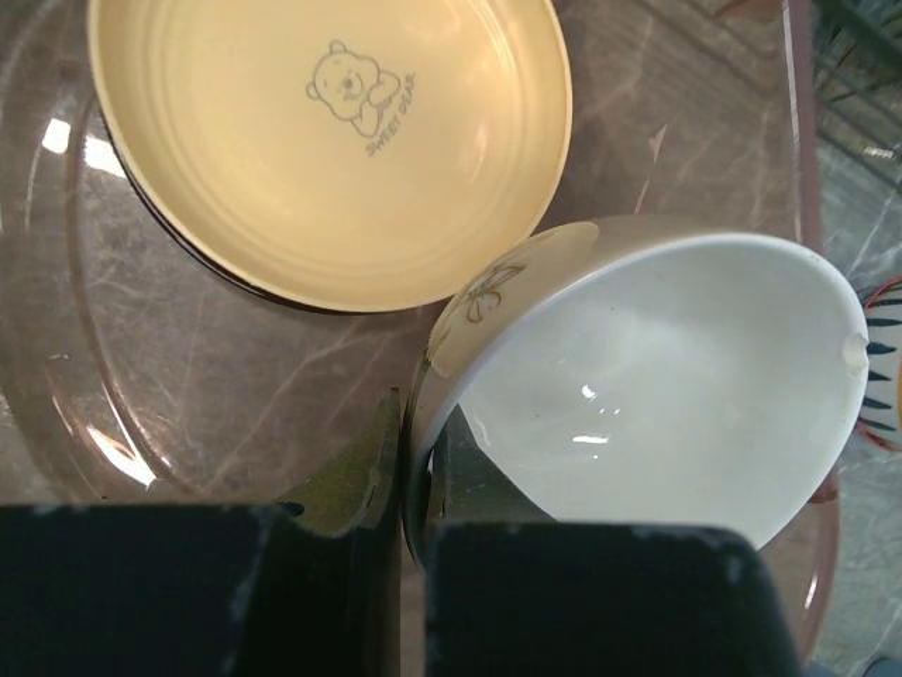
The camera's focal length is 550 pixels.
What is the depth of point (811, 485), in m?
0.15
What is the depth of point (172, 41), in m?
0.22
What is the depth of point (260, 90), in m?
0.24
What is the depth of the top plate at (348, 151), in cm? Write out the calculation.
Real size ≈ 18.6 cm
Edges: (121, 155), (565, 155)
Apparent size = 565 - 121 = 444 px
Distance from the camera = focal length * real size / apparent size = 550 * 18.6 / 444 = 23.0 cm
